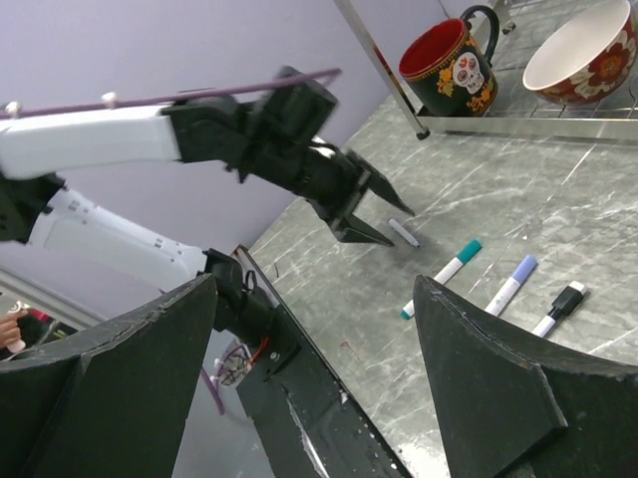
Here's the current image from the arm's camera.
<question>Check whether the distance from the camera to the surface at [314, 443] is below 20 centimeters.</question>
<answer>No.</answer>
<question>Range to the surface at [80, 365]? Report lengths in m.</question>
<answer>Looks like 0.070 meters.</answer>
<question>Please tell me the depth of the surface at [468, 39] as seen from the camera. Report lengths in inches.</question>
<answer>It's 20.3 inches away.</answer>
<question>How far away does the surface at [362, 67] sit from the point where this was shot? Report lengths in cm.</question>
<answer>85.8 centimeters or so.</answer>
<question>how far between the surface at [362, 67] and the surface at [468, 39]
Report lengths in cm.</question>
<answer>Approximately 37.6 centimeters.</answer>
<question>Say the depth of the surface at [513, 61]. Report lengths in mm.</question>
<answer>632 millimeters from the camera.</answer>
